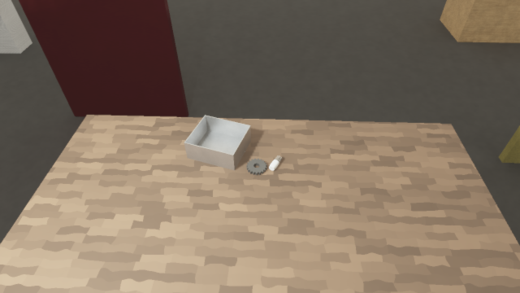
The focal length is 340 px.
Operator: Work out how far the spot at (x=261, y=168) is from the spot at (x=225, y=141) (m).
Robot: 0.12
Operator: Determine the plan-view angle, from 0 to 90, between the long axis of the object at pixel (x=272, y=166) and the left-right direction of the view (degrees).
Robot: 60
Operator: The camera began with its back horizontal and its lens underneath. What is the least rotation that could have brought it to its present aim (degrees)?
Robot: 47
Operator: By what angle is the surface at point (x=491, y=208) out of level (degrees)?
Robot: 0
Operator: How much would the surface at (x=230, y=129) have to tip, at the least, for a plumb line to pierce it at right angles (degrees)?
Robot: 90
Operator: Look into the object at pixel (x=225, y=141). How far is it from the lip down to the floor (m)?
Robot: 0.04
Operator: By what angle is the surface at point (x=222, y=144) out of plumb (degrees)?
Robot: 90
